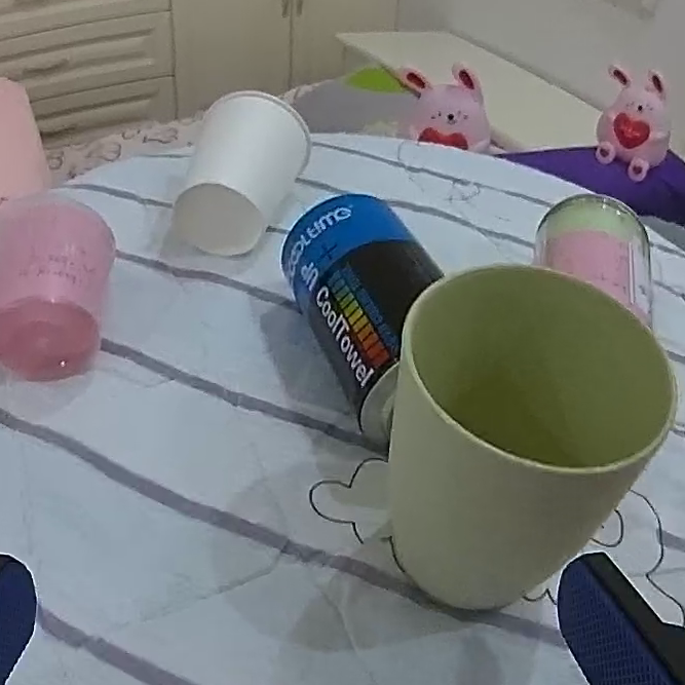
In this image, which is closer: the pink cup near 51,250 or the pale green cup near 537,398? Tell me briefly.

The pale green cup, I think.

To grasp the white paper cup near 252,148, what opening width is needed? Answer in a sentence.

I'd say 5.8 centimeters.

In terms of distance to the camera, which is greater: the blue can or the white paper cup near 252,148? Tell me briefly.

The white paper cup.

